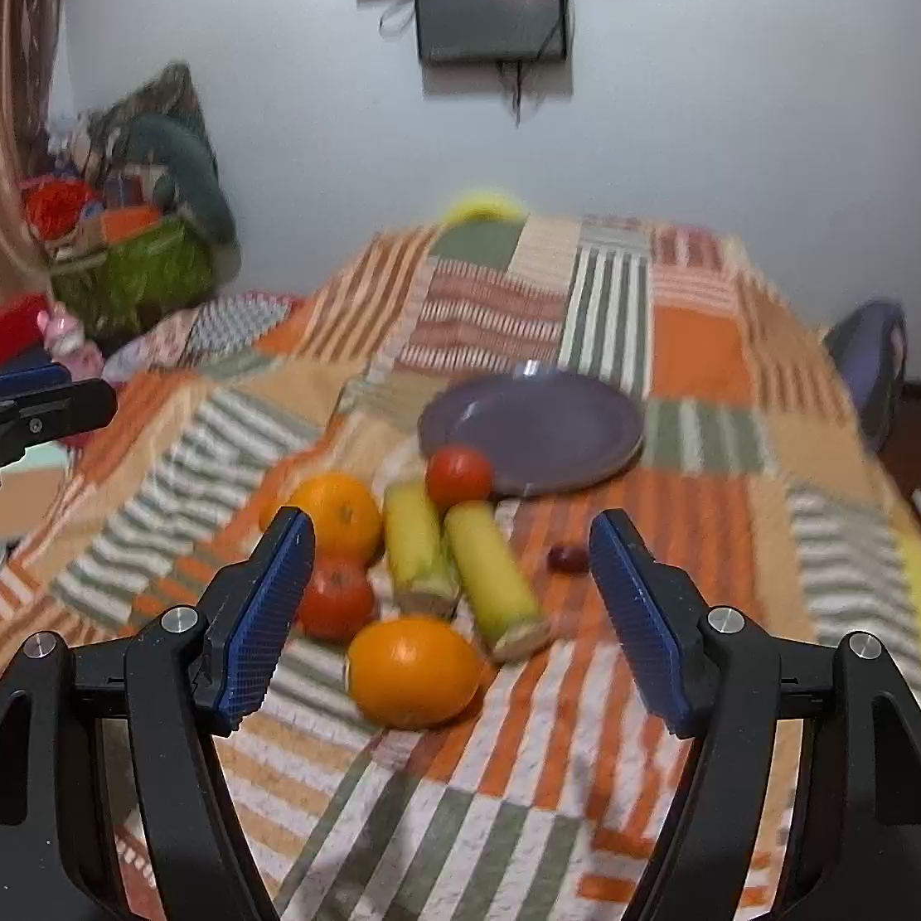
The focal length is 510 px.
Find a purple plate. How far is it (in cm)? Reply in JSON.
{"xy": [535, 428], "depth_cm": 44.2}
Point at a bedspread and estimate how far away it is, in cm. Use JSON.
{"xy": [712, 506], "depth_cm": 32.9}
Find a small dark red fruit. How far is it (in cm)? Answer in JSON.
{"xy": [566, 558], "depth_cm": 29.6}
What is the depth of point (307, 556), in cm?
10.6
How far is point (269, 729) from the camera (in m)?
0.20
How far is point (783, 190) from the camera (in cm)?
114.0
